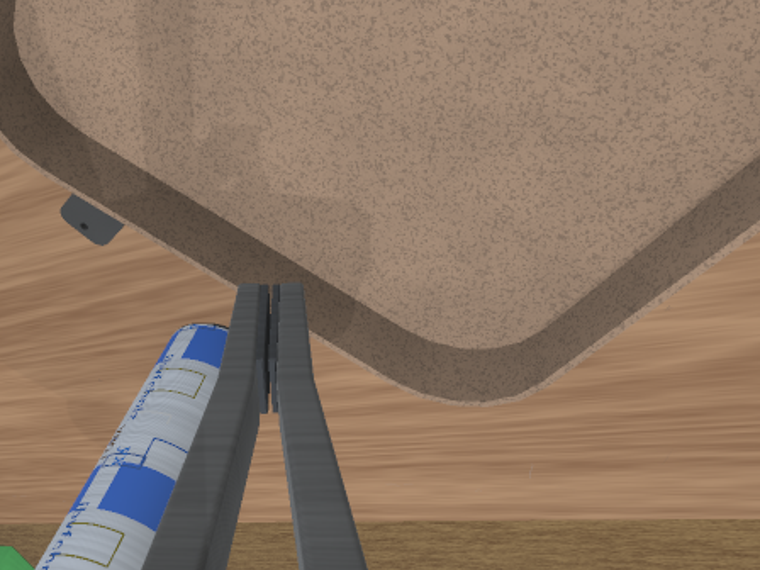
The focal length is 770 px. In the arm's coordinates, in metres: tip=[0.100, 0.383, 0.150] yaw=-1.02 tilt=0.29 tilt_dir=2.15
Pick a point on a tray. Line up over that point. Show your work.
Tray: pixel (426, 22)
Spot straight below the gripper: (394, 47)
Gap right in the image: about 0.010 m
Gap up in the image: about 0.009 m
Image right, in the arm's axes = (cos(yaw), sin(yaw)) = (cos(-1.02), sin(-1.02)) = (0.523, -0.852)
Image up, in the arm's axes = (-sin(yaw), cos(yaw)) = (0.852, 0.523)
Move = gap right * image right + gap up * image up = 0.010 * (0.523, -0.852) + 0.009 * (0.852, 0.523) = (0.013, -0.004) m
New position = tip + move = (0.100, 0.383) + (0.013, -0.004) = (0.113, 0.379) m
Distance to move = sqrt(0.013^2 + (-0.004)^2) = 0.014 m
Lined up before moving (within 0.02 m)? 0.014 < 0.02, so yes
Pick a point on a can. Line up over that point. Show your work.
Can: pixel (126, 492)
Spot straight below the gripper: (394, 47)
Gap right in the image: about -0.079 m
Gap up in the image: about -0.153 m
Image right, in the arm's axes = (cos(yaw), sin(yaw)) = (cos(-1.02), sin(-1.02)) = (0.523, -0.852)
Image up, in the arm's axes = (-sin(yaw), cos(yaw)) = (0.852, 0.523)
Move = gap right * image right + gap up * image up = -0.079 * (0.523, -0.852) + (-0.153) * (0.852, 0.523) = (-0.172, -0.013) m
New position = tip + move = (0.100, 0.383) + (-0.172, -0.013) = (-0.072, 0.370) m
Distance to move = sqrt((-0.172)^2 + (-0.013)^2) = 0.172 m
Lined up before moving (within 0.02 m)? 0.172 >= 0.02, so no
